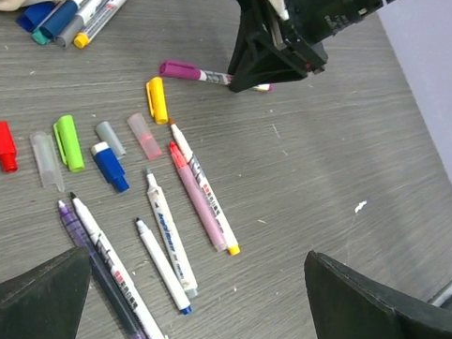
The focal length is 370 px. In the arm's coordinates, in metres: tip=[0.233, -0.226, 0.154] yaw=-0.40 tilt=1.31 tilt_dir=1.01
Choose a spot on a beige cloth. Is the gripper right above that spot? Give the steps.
Beige cloth: pixel (0, 3)
Going straight down, the gripper lands at: (93, 300)
Gap right in the image ≈ -0.101 m
Gap up in the image ≈ 0.200 m
Image right, in the arm's axes = (cos(yaw), sin(yaw)) = (cos(-0.40), sin(-0.40)) = (0.921, -0.389)
Image up, in the arm's axes = (-sin(yaw), cos(yaw)) = (0.389, 0.921)
Move = gap right × image right + gap up × image up = -0.101 × (0.921, -0.389) + 0.200 × (0.389, 0.921) = (-0.015, 0.223) m
Goal = tip + move = (0.233, -0.226) + (-0.015, 0.223) = (0.218, -0.003) m
Distance to move = √((-0.015)² + 0.223²) = 0.224 m
Lined up (within 0.02 m)? 0.224 ≥ 0.02, so no
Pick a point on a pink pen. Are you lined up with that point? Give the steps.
Pink pen: pixel (204, 212)
Going straight down, the gripper lands at: (93, 300)
Gap right in the image ≈ 0.084 m
Gap up in the image ≈ 0.082 m
Image right, in the arm's axes = (cos(yaw), sin(yaw)) = (cos(-0.40), sin(-0.40)) = (0.921, -0.389)
Image up, in the arm's axes = (-sin(yaw), cos(yaw)) = (0.389, 0.921)
Move = gap right × image right + gap up × image up = 0.084 × (0.921, -0.389) + 0.082 × (0.389, 0.921) = (0.109, 0.043) m
Goal = tip + move = (0.233, -0.226) + (0.109, 0.043) = (0.342, -0.183) m
Distance to move = √(0.109² + 0.043²) = 0.117 m
Lined up (within 0.02 m)? 0.117 ≥ 0.02, so no
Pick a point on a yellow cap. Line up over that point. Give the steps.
Yellow cap: pixel (155, 87)
Going straight down, the gripper lands at: (93, 300)
Gap right in the image ≈ 0.027 m
Gap up in the image ≈ 0.186 m
Image right, in the arm's axes = (cos(yaw), sin(yaw)) = (cos(-0.40), sin(-0.40)) = (0.921, -0.389)
Image up, in the arm's axes = (-sin(yaw), cos(yaw)) = (0.389, 0.921)
Move = gap right × image right + gap up × image up = 0.027 × (0.921, -0.389) + 0.186 × (0.389, 0.921) = (0.097, 0.161) m
Goal = tip + move = (0.233, -0.226) + (0.097, 0.161) = (0.330, -0.065) m
Distance to move = √(0.097² + 0.161²) = 0.188 m
Already lined up (within 0.02 m)? 0.188 ≥ 0.02, so no
